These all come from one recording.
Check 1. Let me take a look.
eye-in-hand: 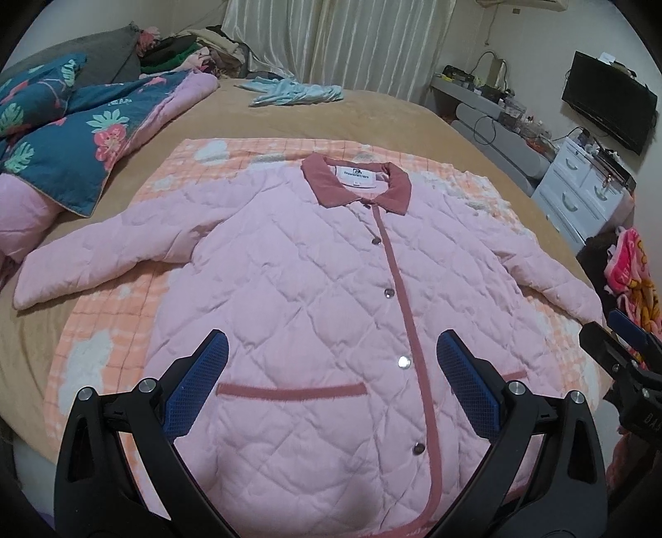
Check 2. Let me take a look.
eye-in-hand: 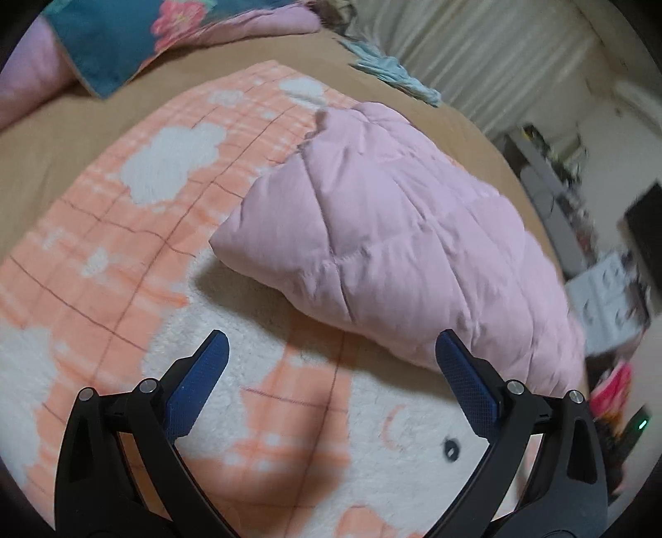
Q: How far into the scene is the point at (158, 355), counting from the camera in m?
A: 0.128 meters
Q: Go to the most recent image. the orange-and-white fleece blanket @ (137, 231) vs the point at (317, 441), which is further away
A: The orange-and-white fleece blanket @ (137, 231)
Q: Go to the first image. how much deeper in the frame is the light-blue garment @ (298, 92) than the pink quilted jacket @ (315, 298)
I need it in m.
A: 0.660 meters
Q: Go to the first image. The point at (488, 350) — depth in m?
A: 0.281 meters
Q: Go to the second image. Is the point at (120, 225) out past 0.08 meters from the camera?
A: Yep
